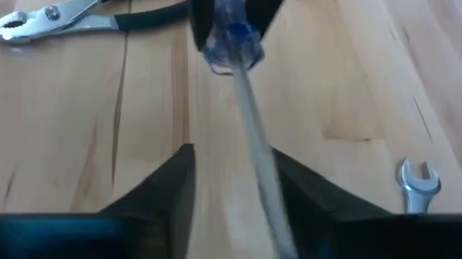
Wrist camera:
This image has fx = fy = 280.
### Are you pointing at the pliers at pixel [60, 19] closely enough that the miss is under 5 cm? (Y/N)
N

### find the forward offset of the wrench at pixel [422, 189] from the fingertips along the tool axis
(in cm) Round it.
Approx. 4 cm

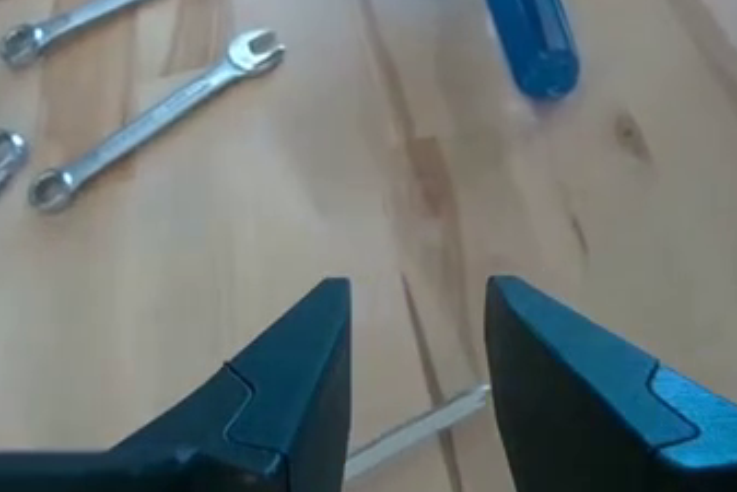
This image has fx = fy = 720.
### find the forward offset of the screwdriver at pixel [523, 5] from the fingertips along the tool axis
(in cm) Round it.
Approx. 16 cm

